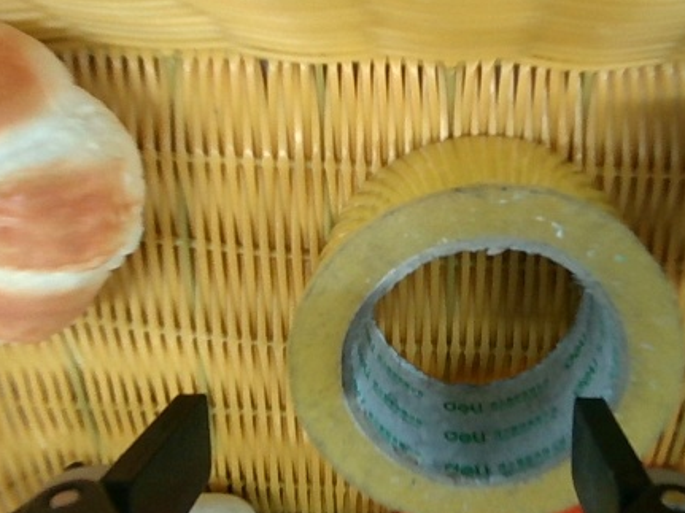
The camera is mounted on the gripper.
Operator: A speaker who always confuses left and right asks for 'the right one' of the croissant located at 11,199 and the tape located at 483,351 in this picture. Which do they actually want, the tape located at 483,351 or the croissant located at 11,199?
Robot: the croissant
Operator: With the gripper at the image centre, which of its sides is more likely to bump the tape located at 483,351, right or left?
Robot: right
Operator: Bucketing x into two bins where bin 0 is the right half, which does the croissant located at 11,199 fall in, column 1 or column 0?
Robot: column 1
